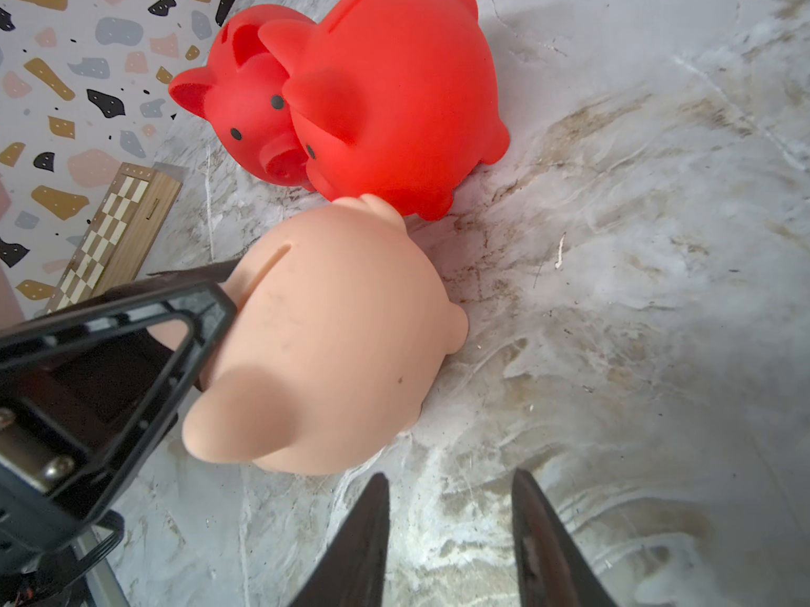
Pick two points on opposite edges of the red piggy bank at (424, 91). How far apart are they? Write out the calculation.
Physical size ≈ 10.4 cm
Endpoints: (298, 135), (494, 67)
Size in the image = √((494 − 298)² + (135 − 67)²) = 207 px
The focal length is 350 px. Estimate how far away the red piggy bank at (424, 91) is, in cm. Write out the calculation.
Distance = focal length × physical size / size in the image = 350 × 10.4 / 207 = 17.6 cm
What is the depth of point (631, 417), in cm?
15.2
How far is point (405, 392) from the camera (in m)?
0.142
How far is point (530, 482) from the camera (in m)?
0.088
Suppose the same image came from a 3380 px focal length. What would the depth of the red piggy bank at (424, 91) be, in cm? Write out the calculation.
Distance = focal length × physical size / size in the image = 3380 × 10.4 / 207 = 169.8 cm
